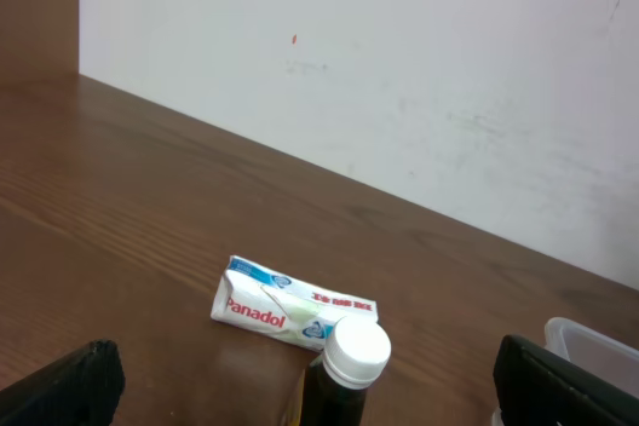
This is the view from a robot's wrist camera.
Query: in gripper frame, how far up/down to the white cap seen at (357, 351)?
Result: down 6.4 cm
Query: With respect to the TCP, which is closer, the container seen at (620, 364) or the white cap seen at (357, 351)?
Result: the white cap
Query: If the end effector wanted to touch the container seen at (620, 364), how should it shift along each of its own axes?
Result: right 21.5 cm, down 13.0 cm, forward 12.1 cm
